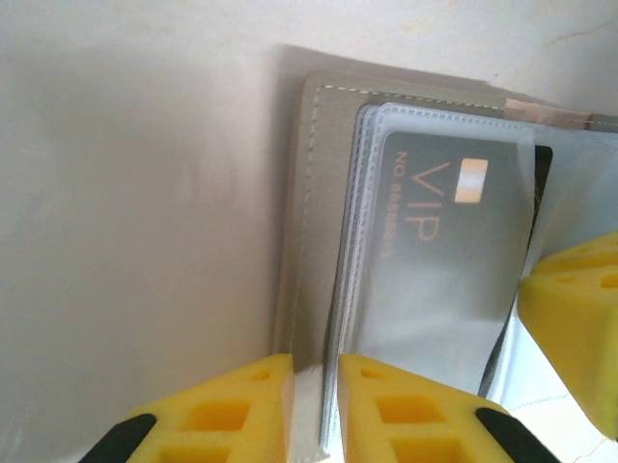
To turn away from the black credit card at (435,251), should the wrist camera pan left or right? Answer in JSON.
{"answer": "left"}
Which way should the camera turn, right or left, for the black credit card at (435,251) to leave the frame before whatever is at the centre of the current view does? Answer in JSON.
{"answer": "left"}
